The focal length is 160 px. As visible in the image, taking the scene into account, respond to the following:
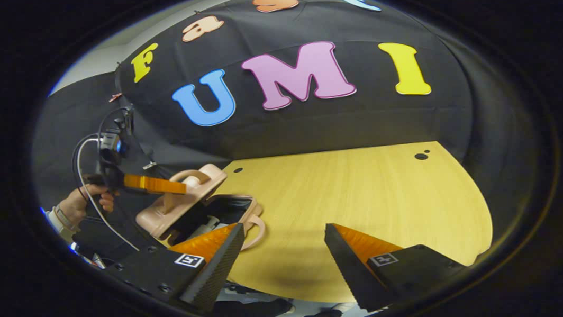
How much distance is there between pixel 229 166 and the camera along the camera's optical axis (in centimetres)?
91.1

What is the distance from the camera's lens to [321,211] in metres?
0.428

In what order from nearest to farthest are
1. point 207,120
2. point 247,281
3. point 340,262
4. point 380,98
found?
point 340,262 → point 247,281 → point 380,98 → point 207,120

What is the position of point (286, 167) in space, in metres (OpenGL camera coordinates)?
(0.022, -0.045, -0.717)

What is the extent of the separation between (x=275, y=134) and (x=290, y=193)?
327mm

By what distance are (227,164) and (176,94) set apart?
0.590 metres

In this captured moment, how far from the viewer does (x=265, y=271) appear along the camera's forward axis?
28.4 cm

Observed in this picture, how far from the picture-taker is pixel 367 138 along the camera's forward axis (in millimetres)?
636

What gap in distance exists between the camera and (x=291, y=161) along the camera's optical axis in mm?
747

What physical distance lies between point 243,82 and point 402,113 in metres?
0.687

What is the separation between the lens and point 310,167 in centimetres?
65.8

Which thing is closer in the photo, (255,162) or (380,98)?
(380,98)

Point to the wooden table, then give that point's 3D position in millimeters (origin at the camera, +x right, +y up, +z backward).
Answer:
[363,208], at (231, -151, -382)

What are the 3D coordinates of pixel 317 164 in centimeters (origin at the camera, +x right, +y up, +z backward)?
(15.2, -2.6, -66.2)

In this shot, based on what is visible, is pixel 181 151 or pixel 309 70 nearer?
pixel 309 70

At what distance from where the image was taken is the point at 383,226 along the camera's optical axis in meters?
0.298

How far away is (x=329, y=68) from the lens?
0.474 m

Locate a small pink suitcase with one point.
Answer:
[181,211]

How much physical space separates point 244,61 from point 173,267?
27.83 inches
